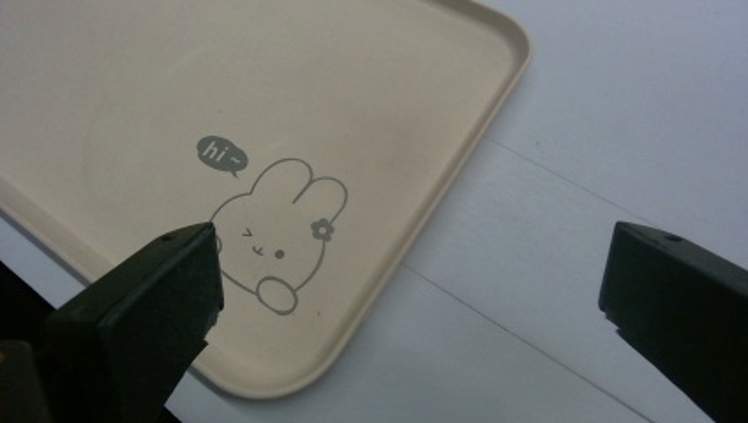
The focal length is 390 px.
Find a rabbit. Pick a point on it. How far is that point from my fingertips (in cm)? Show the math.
Where the fingertips would meet: at (403, 233), depth ≈ 11.2 cm
Rabbit: at (277, 233), depth ≈ 19.0 cm
Ahead = object depth - fingertip depth = 19.0 - 11.2 = 7.8 cm
Right of the fingertips ≈ -5.6 cm
Down from the fingertips ≈ 0.5 cm
Distance = √(ahead² + right² + down²) = √(7.8² + (-5.6)² + 0.5²) = 9.6 cm
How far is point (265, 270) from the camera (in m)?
0.18
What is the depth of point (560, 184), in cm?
20.9
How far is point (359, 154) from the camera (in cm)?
21.1
